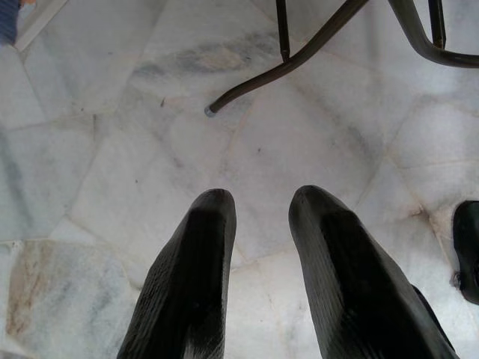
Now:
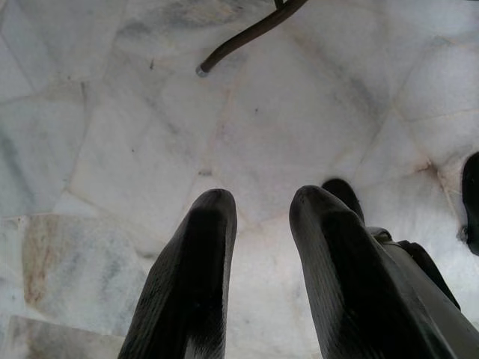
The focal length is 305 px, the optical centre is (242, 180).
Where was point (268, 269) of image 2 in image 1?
[263, 307]
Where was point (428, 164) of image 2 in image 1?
[420, 209]
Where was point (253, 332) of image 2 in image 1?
out of view
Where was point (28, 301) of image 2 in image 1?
[9, 332]
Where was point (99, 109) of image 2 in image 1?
[107, 140]
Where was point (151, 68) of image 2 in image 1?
[162, 106]
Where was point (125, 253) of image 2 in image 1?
[118, 284]
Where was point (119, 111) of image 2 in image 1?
[127, 143]
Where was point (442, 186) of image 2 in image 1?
[434, 232]
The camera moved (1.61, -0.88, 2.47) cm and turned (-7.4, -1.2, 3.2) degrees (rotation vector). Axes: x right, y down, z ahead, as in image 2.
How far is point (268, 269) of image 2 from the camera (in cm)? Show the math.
Match in image 1: (263, 307)
Lens distortion: small
Without the rotation = (263, 307) rotated by (7.4, 1.2, -3.2) degrees = (274, 262)
Shift in y = 262 - 269 = -7 px, too small to triangulate
Estimated depth ≈ 69.3 cm
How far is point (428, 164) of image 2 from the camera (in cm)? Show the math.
Match in image 1: (420, 209)
Lens distortion: small
Without the rotation = (420, 209) rotated by (7.4, 1.2, -3.2) degrees = (429, 159)
Shift in y = 159 - 164 = -5 px, too small to triangulate
Estimated depth ≈ 60.3 cm
